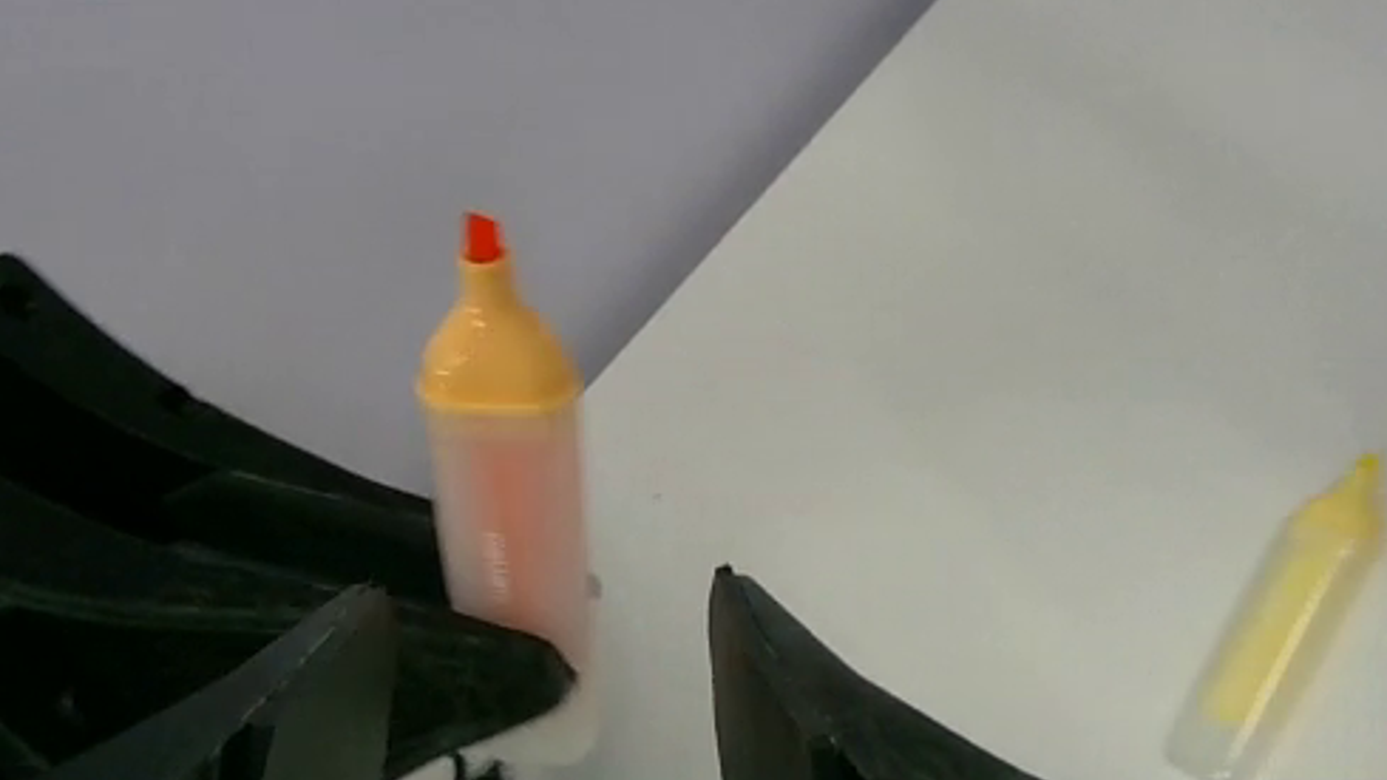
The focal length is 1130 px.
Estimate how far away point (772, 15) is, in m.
0.548
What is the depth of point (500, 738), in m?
0.185
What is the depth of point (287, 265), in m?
0.564
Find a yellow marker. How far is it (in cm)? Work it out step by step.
Pixel: (1311, 574)
Endpoints: (1202, 776), (1372, 459)
Apparent size = √((1372 − 1202)² + (776 − 459)²) = 360 px
Physical size ≈ 10.2 cm
Distance = focal length × physical size ÷ apparent size = 1130 × 10.2 ÷ 360 = 32.0 cm
